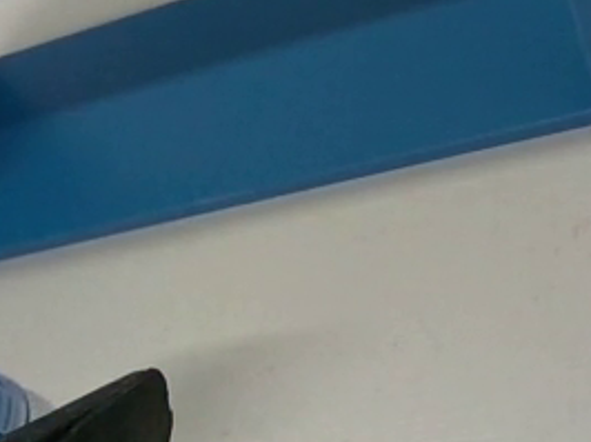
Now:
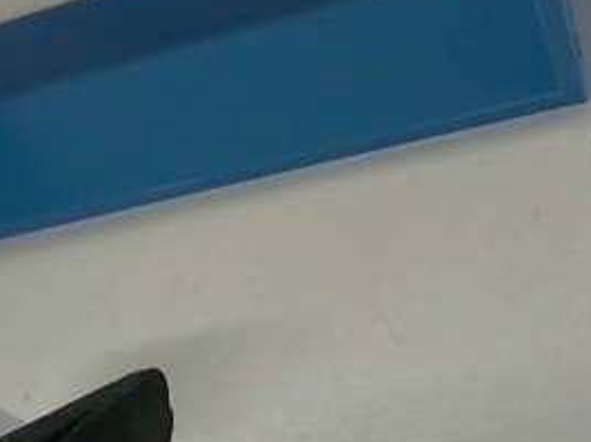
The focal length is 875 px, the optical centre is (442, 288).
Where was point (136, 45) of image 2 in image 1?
[188, 60]
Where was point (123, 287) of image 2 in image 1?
[175, 295]
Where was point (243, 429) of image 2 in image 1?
[289, 435]
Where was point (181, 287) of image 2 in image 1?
[230, 296]
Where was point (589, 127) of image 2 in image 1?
out of view
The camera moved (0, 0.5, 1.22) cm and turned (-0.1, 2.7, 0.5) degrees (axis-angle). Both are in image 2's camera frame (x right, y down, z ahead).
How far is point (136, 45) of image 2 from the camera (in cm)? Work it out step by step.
In image 1: (188, 60)
Lens distortion: small
Without the rotation = (188, 60) rotated by (0.1, -2.7, -0.5) degrees = (140, 57)
Shift in y = 57 − 45 = 12 px
Pixels from centre = 57 − 288 = -231 px
Depth = (focal length × move down − pixels from centre × move ahead) / shift = (875 × 0.5 − (-231) × 1.22) / 12 = (437.5 − (-281.82)) / 12 = 719.32 / 12 = 59.9 cm
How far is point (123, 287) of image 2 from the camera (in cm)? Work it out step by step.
In image 1: (175, 295)
Lens distortion: small
Without the rotation = (175, 295) rotated by (0.1, -2.7, -0.5) degrees = (129, 296)
Shift in y = 296 − 287 = 9 px, too small to triangulate
Depth by eye ≈ 50.5 cm
